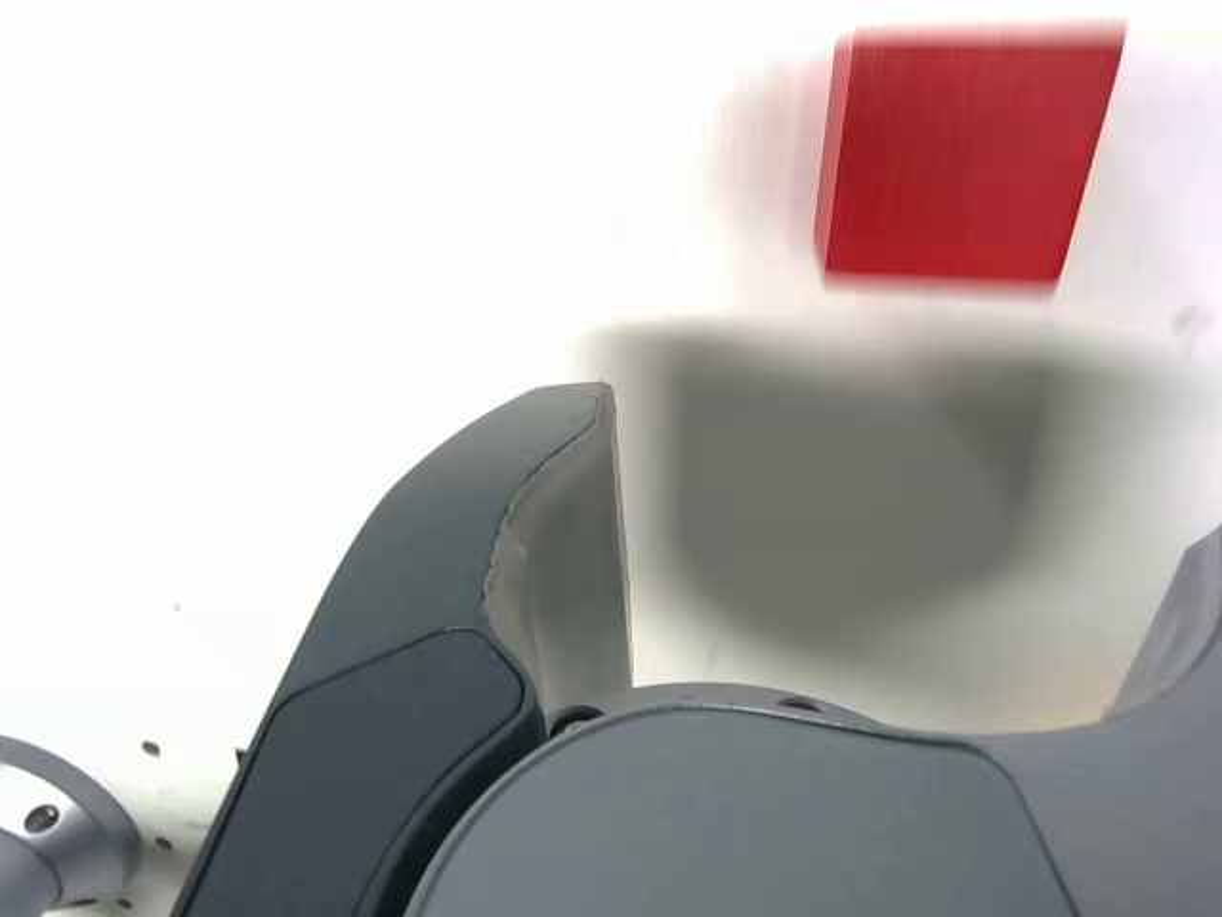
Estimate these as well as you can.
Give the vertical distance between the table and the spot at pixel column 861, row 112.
About 38 mm
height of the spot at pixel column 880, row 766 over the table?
About 138 mm
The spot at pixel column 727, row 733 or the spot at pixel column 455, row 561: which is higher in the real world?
The spot at pixel column 727, row 733
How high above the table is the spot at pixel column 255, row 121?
About 0 mm
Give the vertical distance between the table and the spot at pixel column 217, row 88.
About 0 mm
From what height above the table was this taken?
About 179 mm
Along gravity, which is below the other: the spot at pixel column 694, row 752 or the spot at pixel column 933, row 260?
The spot at pixel column 933, row 260
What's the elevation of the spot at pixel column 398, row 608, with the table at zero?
About 123 mm
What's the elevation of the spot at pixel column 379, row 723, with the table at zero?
About 136 mm
